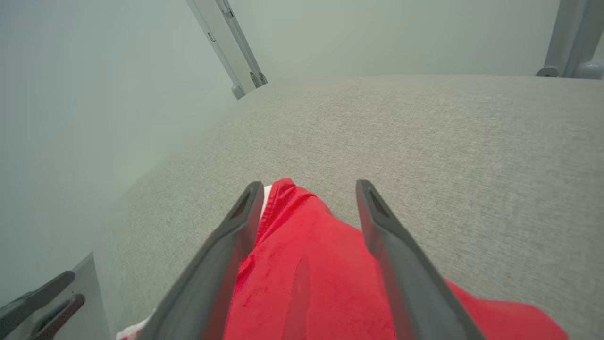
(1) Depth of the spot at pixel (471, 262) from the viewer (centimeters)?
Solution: 13.7
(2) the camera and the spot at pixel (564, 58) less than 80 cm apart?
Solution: yes
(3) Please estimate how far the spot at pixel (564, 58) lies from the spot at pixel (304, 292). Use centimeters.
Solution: 62.7
